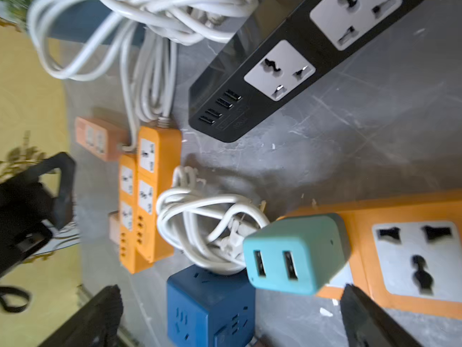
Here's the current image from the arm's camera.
### Is the orange socket strip located at (158, 141) beyond where the jaws end up after a 40 centimeters advance along their pointing direction?
nope

### Estimate how far the orange socket strip located at (158, 141) sits to the left or right of the gripper tips. Roughly is fine.
left by 8 centimeters

### Is the teal charger plug located at (295, 252) less than 8.1 centimeters away from the gripper tips or not?
yep

